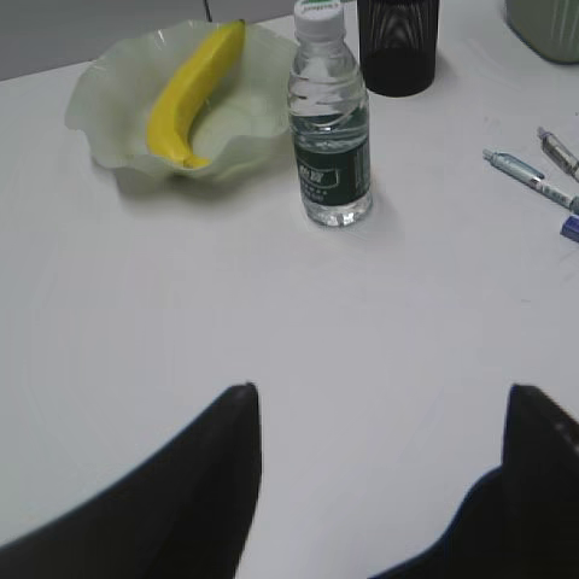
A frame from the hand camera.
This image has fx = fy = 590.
find the forward offset of the pen at pixel column 504, row 162 from the fingertips along the approach axis
A: 26.1 cm
B: 41.9 cm
Answer: B
Check whether the bottle sits less than 40 cm away from the jaw tips.
A: Yes
B: No
Answer: A
How should I move, left or right, to get my gripper in line with the pen at pixel column 504, row 162?
A: left
B: right
Answer: B
